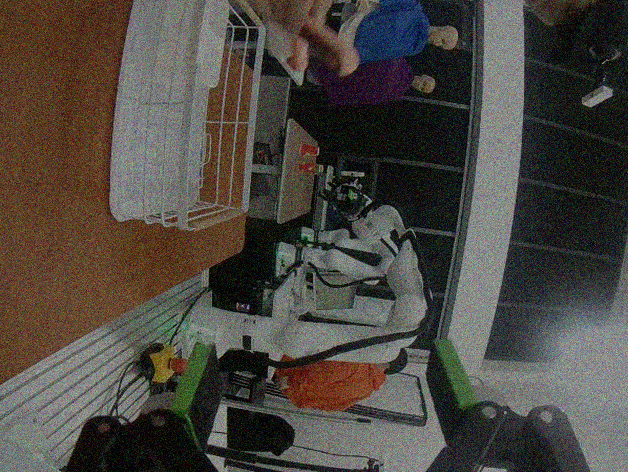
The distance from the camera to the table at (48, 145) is 38 centimetres.
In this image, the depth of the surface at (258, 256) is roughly 218 centimetres.
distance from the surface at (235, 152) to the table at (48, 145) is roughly 72 centimetres
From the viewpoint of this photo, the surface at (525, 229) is 451 centimetres away.
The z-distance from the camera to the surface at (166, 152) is 68 centimetres.
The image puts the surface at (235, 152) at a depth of 109 centimetres.
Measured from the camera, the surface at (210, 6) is 46 centimetres away.
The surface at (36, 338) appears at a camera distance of 39 centimetres.
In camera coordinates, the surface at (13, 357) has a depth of 34 centimetres.
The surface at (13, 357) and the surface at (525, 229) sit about 523 centimetres from each other.
